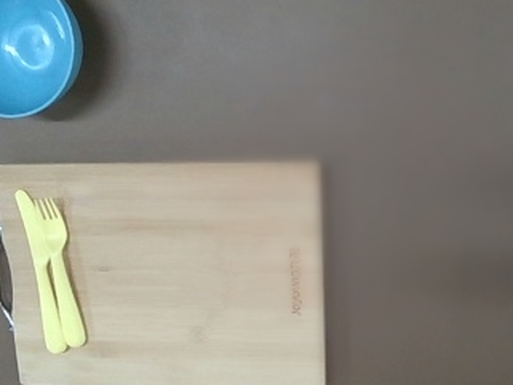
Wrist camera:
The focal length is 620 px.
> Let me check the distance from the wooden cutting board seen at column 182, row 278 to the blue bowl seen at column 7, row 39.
28.3 cm
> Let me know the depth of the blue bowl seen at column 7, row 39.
62.8 cm
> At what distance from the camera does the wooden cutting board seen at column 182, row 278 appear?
63.7 cm
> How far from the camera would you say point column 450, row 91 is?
56.1 cm
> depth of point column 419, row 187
58.1 cm
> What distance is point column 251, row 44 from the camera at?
59.5 cm
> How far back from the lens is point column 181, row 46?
61.0 cm
